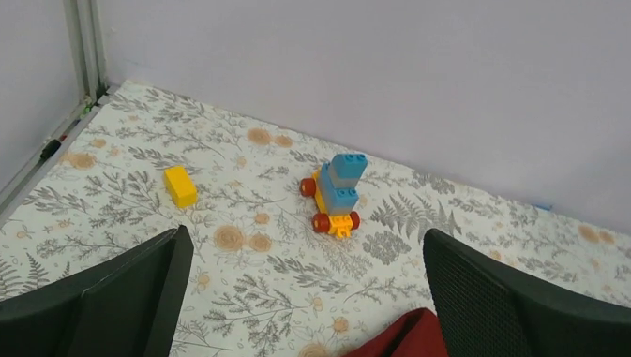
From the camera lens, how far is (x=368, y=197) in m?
0.630

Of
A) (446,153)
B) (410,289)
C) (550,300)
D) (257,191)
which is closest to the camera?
(550,300)

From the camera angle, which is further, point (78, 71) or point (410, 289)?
point (78, 71)

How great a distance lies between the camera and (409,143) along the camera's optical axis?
2.228ft

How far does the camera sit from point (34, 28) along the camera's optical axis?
1.595 feet

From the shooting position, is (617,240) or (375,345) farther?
(617,240)

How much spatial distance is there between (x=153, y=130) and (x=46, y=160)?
146 millimetres

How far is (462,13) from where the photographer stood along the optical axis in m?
0.515

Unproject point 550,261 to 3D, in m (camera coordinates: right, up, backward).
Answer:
(0.380, -0.135, -0.650)

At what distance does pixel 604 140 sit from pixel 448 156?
0.231m

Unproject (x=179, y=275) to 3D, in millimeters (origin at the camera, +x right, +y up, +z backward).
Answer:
(-46, -33, -135)

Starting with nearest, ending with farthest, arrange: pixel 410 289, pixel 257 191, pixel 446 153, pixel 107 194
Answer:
pixel 107 194 < pixel 410 289 < pixel 257 191 < pixel 446 153

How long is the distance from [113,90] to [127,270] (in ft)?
2.105

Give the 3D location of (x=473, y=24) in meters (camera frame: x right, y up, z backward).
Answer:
(0.205, 0.199, -0.523)

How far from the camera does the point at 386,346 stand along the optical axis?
17.34 inches

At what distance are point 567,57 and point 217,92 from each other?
0.510 m

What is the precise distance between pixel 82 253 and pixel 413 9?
0.496 metres

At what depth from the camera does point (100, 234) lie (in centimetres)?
46.6

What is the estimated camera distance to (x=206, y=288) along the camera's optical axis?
0.460m

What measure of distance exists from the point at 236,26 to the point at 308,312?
397 millimetres

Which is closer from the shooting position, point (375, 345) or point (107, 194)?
point (375, 345)

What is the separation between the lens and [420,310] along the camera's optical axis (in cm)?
48.8

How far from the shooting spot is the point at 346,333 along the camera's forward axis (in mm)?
472
